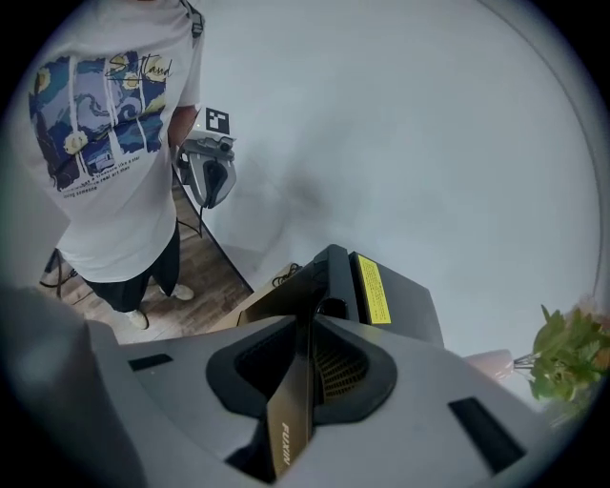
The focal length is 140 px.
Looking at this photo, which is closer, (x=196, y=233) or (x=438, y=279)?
(x=438, y=279)

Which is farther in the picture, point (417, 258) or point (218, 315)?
point (218, 315)

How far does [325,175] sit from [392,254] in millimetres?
368

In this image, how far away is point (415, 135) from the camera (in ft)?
0.943

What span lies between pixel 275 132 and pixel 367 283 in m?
0.643

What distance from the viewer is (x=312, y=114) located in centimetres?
40.5

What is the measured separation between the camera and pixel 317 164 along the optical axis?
0.477 m

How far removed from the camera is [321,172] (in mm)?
482

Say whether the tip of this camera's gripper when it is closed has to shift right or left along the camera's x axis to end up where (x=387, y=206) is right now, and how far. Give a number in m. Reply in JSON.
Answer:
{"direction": "right", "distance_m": 0.266}

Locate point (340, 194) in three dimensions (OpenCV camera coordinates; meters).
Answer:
(0.122, -0.172, 0.482)

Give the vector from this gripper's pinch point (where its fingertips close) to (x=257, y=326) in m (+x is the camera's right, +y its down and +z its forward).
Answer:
(-0.025, 0.001, -0.022)

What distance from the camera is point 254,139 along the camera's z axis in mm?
562

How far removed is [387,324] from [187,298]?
1.261 meters

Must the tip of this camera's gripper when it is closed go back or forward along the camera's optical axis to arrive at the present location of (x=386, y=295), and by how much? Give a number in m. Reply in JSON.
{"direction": "forward", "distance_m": 0.046}

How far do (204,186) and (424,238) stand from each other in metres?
0.582

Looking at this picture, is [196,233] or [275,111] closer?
[275,111]

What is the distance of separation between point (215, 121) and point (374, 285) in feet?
1.205

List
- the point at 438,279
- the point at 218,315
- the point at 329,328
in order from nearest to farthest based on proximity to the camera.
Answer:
the point at 329,328 < the point at 438,279 < the point at 218,315

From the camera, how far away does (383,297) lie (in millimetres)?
148

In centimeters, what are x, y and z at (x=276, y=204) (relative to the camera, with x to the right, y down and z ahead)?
(-13.5, -18.4, 64.9)

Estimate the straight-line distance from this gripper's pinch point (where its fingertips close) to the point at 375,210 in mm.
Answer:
439

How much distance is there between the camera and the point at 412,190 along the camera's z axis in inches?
14.02

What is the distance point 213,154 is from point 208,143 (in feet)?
0.079

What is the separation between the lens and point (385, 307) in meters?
0.143

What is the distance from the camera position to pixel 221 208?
927 millimetres

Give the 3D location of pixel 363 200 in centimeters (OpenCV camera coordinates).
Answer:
(19.1, -14.4, 44.8)

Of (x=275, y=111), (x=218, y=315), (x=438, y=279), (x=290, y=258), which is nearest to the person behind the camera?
(x=438, y=279)
